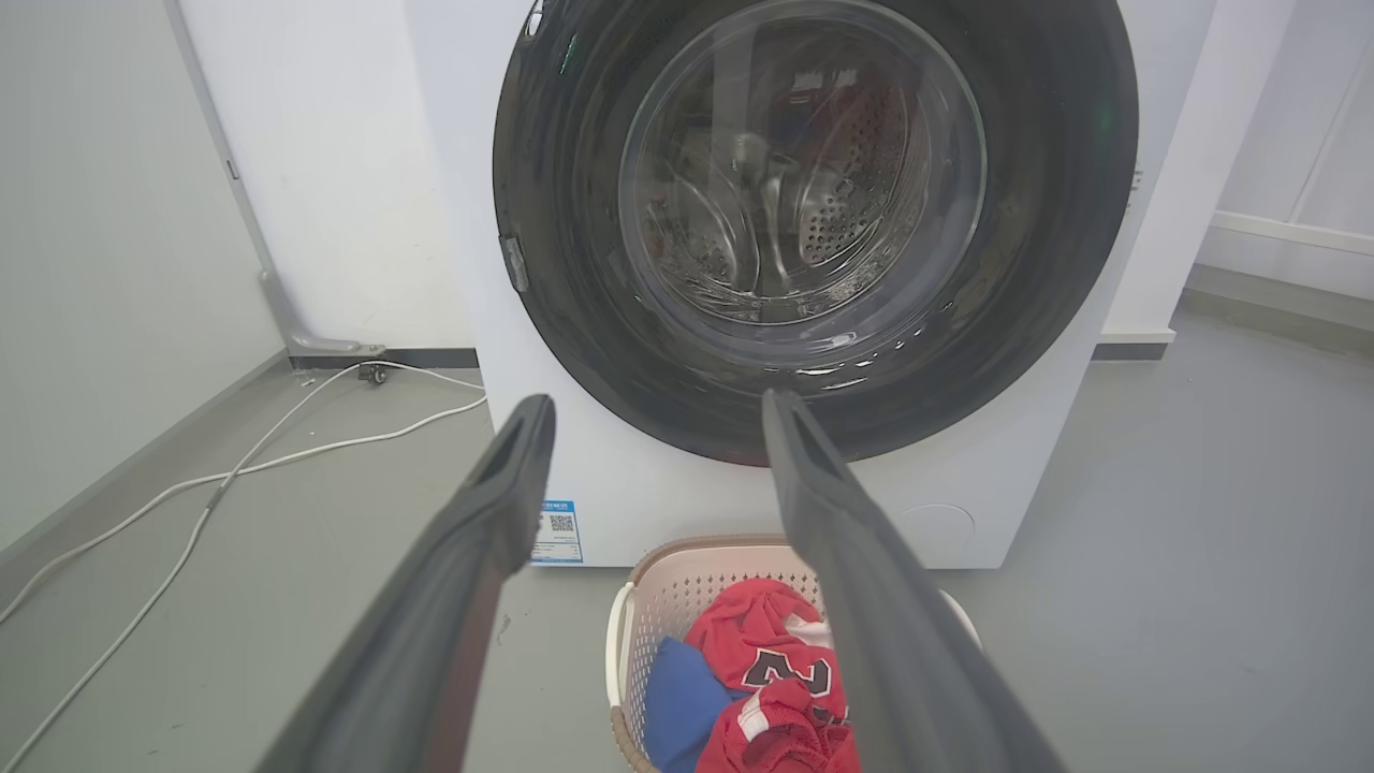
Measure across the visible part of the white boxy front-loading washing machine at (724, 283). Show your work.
Actual span ≈ 59.7 cm
Opposite edges: (462, 283), (1115, 283)
Apparent span = 1115 − 462 = 653 px
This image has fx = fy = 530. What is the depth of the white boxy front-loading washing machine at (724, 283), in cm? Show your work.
Distance = focal length × actual span / apparent span = 530 × 59.7 / 653 = 48.5 cm
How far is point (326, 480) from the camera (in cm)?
89.7
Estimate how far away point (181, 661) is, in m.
0.61
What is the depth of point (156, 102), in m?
0.84
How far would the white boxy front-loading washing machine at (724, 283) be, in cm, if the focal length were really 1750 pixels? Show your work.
Distance = focal length × actual span / apparent span = 1750 × 59.7 / 653 = 160.0 cm
